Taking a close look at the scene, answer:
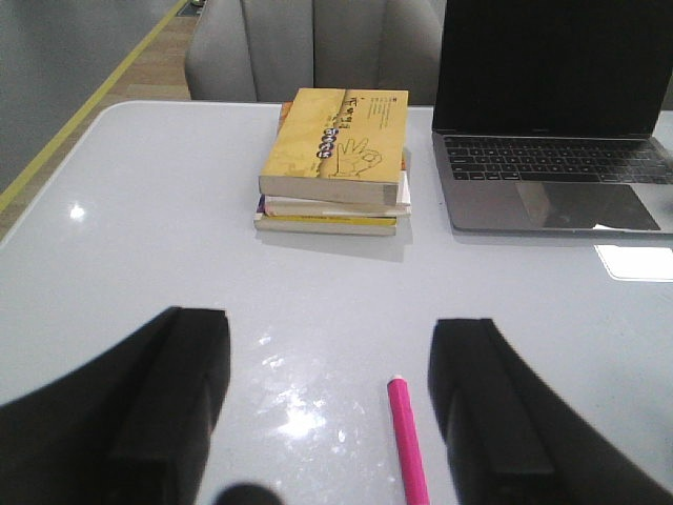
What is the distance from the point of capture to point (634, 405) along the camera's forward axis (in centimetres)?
40.5

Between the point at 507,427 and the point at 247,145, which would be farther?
the point at 247,145

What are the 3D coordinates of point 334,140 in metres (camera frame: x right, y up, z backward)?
(-0.003, 0.100, -0.582)

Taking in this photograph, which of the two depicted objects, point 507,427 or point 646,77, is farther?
point 646,77

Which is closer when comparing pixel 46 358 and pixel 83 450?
pixel 83 450

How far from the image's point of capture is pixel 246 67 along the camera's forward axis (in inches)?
38.94

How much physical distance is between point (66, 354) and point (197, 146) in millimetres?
337

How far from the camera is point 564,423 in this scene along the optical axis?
0.254 ft

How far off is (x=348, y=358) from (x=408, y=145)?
359mm

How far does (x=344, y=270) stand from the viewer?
51.6 cm

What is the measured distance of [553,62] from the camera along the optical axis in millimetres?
666

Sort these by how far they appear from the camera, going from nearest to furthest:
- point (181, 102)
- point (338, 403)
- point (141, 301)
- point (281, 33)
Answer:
point (338, 403) → point (141, 301) → point (181, 102) → point (281, 33)

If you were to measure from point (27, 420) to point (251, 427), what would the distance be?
1.121ft

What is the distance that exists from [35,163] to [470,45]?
1.88 metres

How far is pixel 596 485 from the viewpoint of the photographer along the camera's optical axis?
0.07 m

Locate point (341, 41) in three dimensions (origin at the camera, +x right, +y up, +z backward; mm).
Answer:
(7, 366, -1010)

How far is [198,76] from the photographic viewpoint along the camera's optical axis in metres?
0.90

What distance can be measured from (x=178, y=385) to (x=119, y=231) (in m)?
0.52

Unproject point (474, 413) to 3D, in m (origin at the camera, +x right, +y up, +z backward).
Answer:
(0.021, -0.029, -0.081)

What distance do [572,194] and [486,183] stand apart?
0.10 metres

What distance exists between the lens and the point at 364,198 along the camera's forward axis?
53.3 centimetres

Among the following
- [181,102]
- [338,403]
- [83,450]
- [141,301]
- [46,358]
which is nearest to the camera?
[83,450]

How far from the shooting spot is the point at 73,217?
576 millimetres
